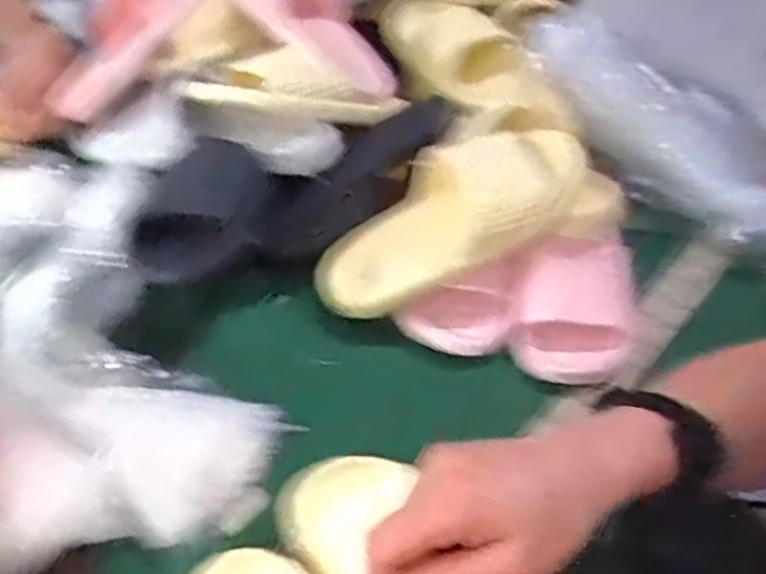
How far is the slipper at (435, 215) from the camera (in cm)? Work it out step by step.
Edges: (313, 284), (583, 148)
Physical size across the line of sight ≈ 27.0 cm
Apparent size = √((583 − 313)² + (284 − 148)²) = 302 px
Focal length ≈ 700 px
Depth = focal length × physical size ÷ apparent size = 700 × 27.0 ÷ 302 = 62.6 cm
